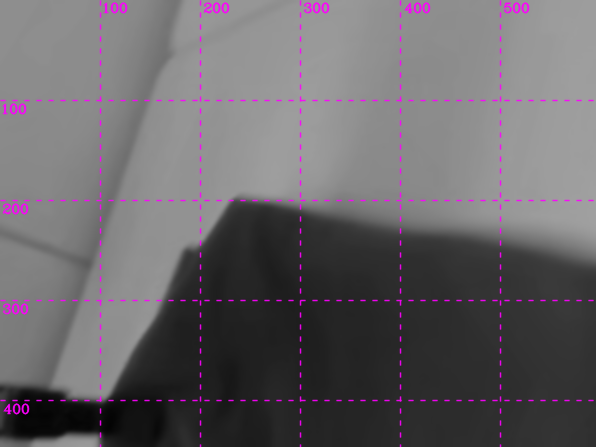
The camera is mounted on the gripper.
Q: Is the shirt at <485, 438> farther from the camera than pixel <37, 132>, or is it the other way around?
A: pixel <37, 132>
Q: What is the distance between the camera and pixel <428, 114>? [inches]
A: 19.8 inches
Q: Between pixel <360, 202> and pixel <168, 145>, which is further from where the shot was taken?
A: pixel <168, 145>
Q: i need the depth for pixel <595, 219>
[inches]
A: 14.6 inches
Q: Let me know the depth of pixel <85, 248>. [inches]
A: 36.3 inches
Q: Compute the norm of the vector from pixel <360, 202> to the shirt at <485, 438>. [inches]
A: 7.7 inches
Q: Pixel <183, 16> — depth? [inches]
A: 36.6 inches
